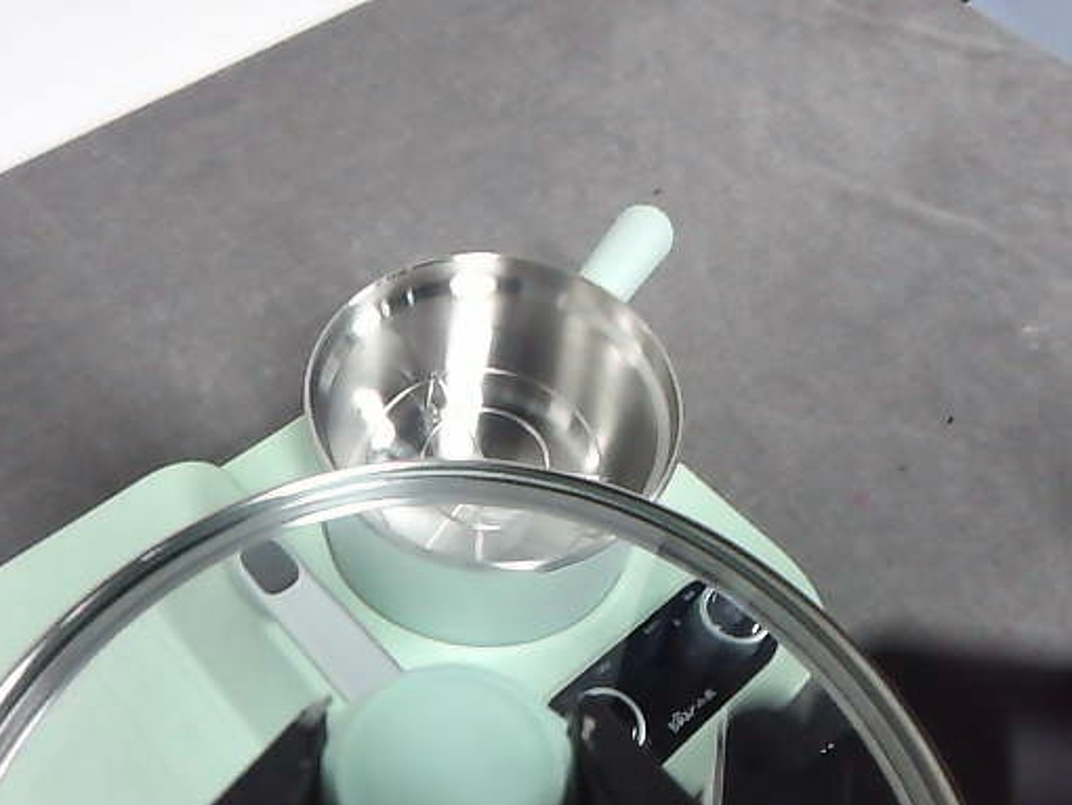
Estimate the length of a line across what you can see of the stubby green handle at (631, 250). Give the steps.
True size: about 3.1 cm
Edges: (606, 231), (654, 268)
Apparent size = sqrt((654 - 606)^2 + (268 - 231)^2) = 61 px
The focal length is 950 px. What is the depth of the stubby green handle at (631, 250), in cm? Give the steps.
Depth = focal length * true size / apparent size = 950 * 3.1 / 61 = 48.3 cm
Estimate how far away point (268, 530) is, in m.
0.17
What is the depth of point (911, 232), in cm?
65.3
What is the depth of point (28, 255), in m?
0.60
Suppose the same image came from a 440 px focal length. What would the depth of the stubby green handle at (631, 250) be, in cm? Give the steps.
Depth = focal length * true size / apparent size = 440 * 3.1 / 61 = 22.4 cm
